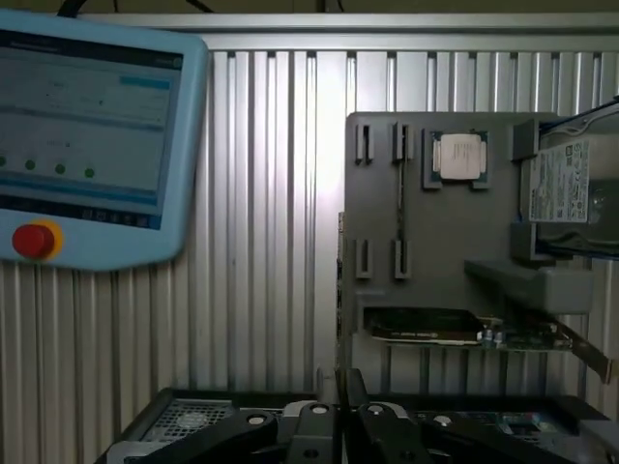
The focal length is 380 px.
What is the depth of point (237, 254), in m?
0.384
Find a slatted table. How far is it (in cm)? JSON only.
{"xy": [270, 242], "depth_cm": 38.3}
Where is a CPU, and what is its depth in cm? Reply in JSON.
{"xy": [458, 157], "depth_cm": 35.2}
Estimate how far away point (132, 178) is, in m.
0.350
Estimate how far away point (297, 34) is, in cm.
37.4
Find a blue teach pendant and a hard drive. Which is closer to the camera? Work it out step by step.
Blue teach pendant: pixel (88, 136), depth ~ 35.1 cm
Hard drive: pixel (572, 183), depth ~ 28.4 cm
Depths: 28.4 < 35.1
Closer to the camera: hard drive
